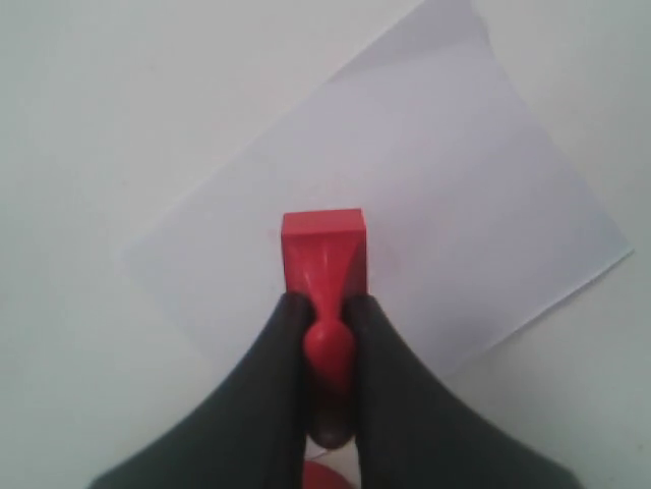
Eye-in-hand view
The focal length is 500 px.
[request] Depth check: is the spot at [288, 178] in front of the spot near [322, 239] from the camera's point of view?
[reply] no
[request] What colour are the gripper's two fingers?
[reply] They are black or dark grey.
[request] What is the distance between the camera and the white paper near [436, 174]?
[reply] The camera depth at the white paper near [436, 174] is 17 cm.
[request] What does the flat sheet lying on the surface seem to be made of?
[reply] It seems to be made of paper.
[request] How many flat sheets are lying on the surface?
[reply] There is one sheet.
